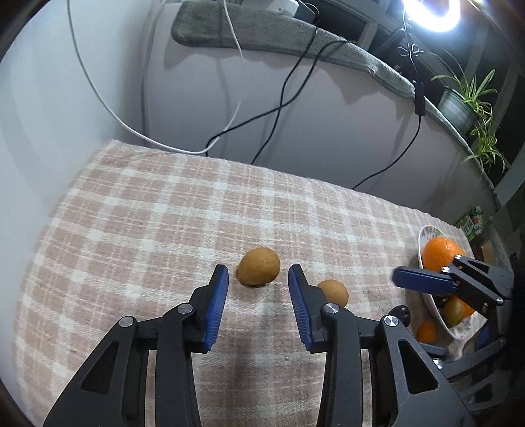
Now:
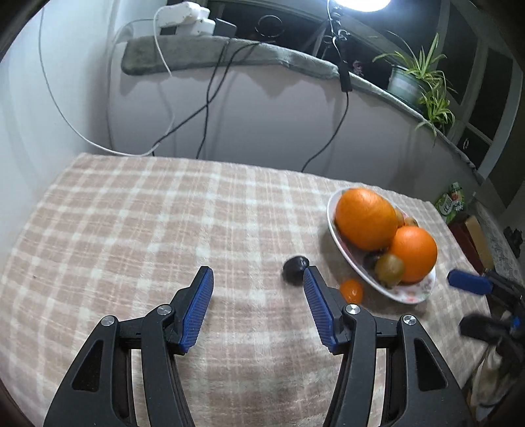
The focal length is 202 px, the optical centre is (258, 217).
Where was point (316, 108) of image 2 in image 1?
[385, 123]
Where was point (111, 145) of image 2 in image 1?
[145, 131]
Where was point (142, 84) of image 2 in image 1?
[195, 59]
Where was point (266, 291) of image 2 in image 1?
hidden
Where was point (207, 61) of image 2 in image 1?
[287, 48]
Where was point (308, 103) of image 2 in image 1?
[380, 117]
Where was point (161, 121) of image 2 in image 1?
[214, 107]
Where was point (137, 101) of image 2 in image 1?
[186, 78]
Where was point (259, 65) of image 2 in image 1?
[343, 67]
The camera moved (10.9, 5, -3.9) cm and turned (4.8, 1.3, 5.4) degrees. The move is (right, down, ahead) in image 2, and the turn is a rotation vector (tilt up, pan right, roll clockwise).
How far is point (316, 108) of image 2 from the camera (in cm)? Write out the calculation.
Match in image 1: (385, 123)
Lens distortion: too large to triangulate
Depth ~ 37.8 cm
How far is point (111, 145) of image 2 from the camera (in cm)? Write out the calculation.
Match in image 1: (145, 131)
Lens distortion: too large to triangulate
Depth ~ 36.6 cm
